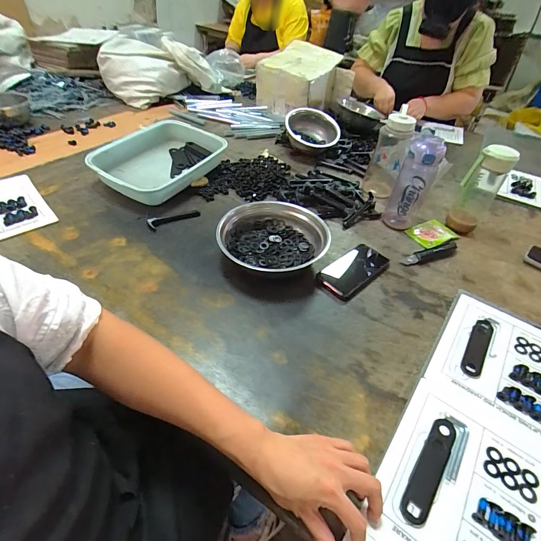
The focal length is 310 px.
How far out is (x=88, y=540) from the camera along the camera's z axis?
25.2 cm

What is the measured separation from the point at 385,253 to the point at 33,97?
1366mm

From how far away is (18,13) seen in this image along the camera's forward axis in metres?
1.870

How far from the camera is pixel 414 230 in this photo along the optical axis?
0.764 metres

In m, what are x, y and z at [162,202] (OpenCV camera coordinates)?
(-0.260, -0.164, 0.751)

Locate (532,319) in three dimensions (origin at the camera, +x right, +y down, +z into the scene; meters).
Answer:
(0.499, 0.094, 0.593)

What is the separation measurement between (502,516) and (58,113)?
150.3 cm

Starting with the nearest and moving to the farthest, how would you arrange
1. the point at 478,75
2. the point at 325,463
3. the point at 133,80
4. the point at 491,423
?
the point at 325,463, the point at 491,423, the point at 133,80, the point at 478,75

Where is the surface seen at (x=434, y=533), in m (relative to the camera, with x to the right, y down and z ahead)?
(0.181, 0.290, 0.343)

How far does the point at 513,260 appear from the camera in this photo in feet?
2.377

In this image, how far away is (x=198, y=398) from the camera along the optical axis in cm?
34.9

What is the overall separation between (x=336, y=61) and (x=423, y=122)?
47.9 centimetres

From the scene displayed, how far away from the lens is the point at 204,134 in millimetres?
898

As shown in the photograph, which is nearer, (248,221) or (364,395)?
(364,395)

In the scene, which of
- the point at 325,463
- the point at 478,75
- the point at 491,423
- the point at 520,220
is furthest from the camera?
the point at 478,75

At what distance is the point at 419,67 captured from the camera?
4.658ft

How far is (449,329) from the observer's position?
21.58 inches

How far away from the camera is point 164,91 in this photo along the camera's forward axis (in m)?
1.208

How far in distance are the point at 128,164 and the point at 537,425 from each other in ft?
3.277

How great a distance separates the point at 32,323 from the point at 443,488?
48.5cm

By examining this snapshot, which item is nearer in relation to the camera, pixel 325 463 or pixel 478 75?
pixel 325 463

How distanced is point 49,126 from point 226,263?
0.866m

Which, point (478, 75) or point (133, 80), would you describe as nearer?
point (133, 80)
